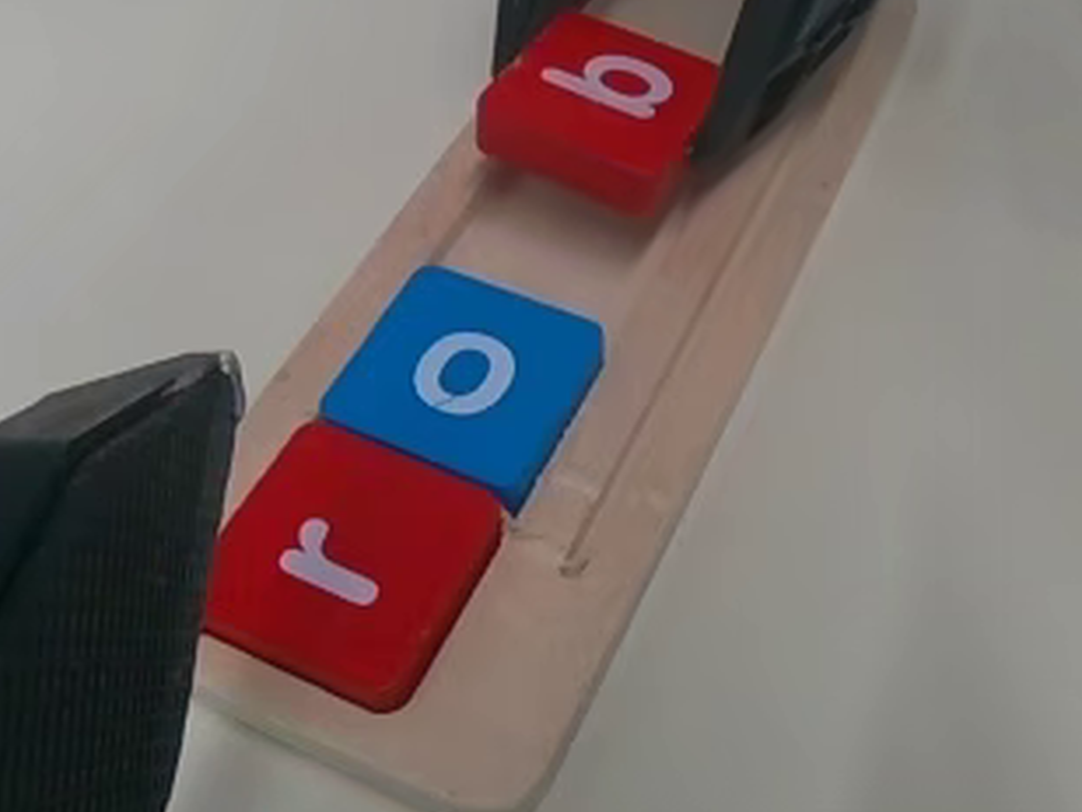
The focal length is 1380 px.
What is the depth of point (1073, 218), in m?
0.221
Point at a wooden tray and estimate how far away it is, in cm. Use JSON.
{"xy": [688, 285], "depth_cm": 20.7}
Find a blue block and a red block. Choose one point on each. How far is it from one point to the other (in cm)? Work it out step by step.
Blue block: pixel (470, 379), depth ≈ 18.9 cm
Red block: pixel (355, 554), depth ≈ 17.2 cm
Difference in the image plane ≈ 2.4 cm
Depth difference = 18.9 − 17.2 = 1.7 cm
Straight-line distance = √(difference in the image plane² + depth difference²) = √(2.4² + 1.7²) = 2.9 cm
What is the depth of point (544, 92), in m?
0.214
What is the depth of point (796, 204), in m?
0.219
